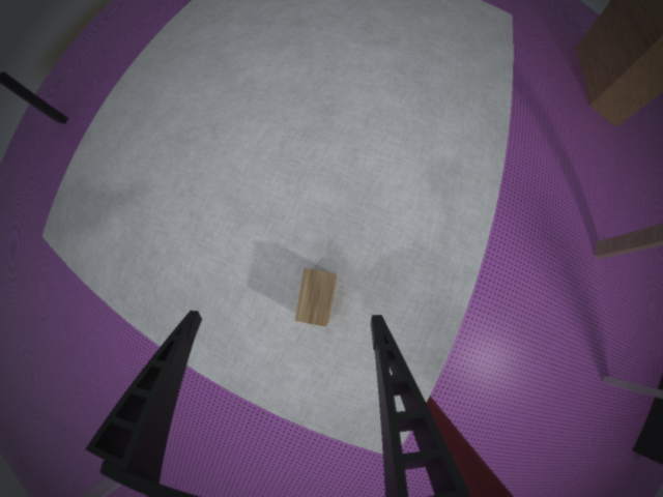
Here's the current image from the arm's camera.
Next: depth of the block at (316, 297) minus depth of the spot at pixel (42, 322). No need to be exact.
-841 millimeters
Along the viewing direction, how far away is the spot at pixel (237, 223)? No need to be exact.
351 millimeters
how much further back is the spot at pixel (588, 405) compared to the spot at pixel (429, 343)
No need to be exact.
548 millimeters
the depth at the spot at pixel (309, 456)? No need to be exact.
947 millimeters
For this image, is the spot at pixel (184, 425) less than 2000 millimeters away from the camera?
Yes
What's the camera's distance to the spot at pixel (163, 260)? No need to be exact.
350 millimeters
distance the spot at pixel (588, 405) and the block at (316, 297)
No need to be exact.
1767 millimeters
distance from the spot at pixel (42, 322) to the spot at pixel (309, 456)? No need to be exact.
1995 millimeters
